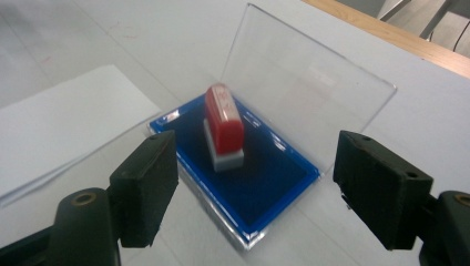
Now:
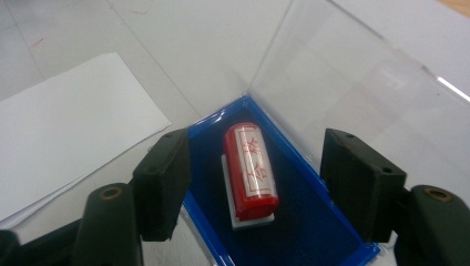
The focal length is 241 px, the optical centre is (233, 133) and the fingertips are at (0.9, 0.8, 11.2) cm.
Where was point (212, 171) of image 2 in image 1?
[197, 132]
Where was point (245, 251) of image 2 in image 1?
[226, 187]
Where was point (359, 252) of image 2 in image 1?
[305, 177]
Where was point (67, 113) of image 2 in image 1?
[74, 108]
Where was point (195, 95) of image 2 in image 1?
[179, 91]
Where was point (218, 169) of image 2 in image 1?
[202, 131]
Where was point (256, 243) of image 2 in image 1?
[234, 181]
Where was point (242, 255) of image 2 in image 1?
[225, 191]
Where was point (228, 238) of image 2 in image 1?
[213, 180]
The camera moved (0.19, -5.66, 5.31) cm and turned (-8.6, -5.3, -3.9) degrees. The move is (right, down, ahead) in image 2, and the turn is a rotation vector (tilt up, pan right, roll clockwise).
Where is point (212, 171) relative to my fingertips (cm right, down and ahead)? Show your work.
Same point in image 1: (197, 132)
Lens distortion: small
With the camera's turn undone = (197, 132) rotated by (8.6, 5.3, 3.9) degrees = (221, 94)
Parallax in y = 94 - 171 = -77 px
Pixels from centre = 94 - 133 = -39 px
Depth = (focal length * move down - pixels from centre * move ahead) / parallax = (241 * (-5.66) - (-39) * 5.31) / (-77) = (-1364.06 - (-207.09)) / (-77) = -1156.97 / (-77) = 15.0 cm
Right of the camera = (x - centre x) * depth / focal length = (212 - 233) * 15.0 / 241 = -1.3 cm
Down from the camera = (y - centre y) * depth / focal length = (171 - 133) * 15.0 / 241 = 2.4 cm
Offset = (right, down, depth) - fingertips = (-1.3, 2.4, 15.0) - (0.9, 0.8, 11.2) = (-2.2, 1.6, 3.8) cm
Between the fingers? no
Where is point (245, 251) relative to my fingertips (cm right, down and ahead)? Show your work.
Same point in image 1: (226, 187)
Lens distortion: small
With the camera's turn undone = (226, 187) rotated by (8.6, 5.3, 3.9) degrees = (246, 150)
Parallax in y = 150 - 251 = -101 px
Pixels from centre = 150 - 133 = 17 px
Depth = (focal length * move down - pixels from centre * move ahead) / parallax = (241 * (-5.66) - 17 * 5.31) / (-101) = (-1364.06 - 90.27) / (-101) = -1454.33 / (-101) = 14.4 cm
Right of the camera = (x - centre x) * depth / focal length = (245 - 233) * 14.4 / 241 = 0.7 cm
Down from the camera = (y - centre y) * depth / focal length = (251 - 133) * 14.4 / 241 = 7.1 cm
Offset = (right, down, depth) - fingertips = (0.7, 7.1, 14.4) - (0.9, 0.8, 11.2) = (-0.2, 6.3, 3.2) cm
Between the fingers? no
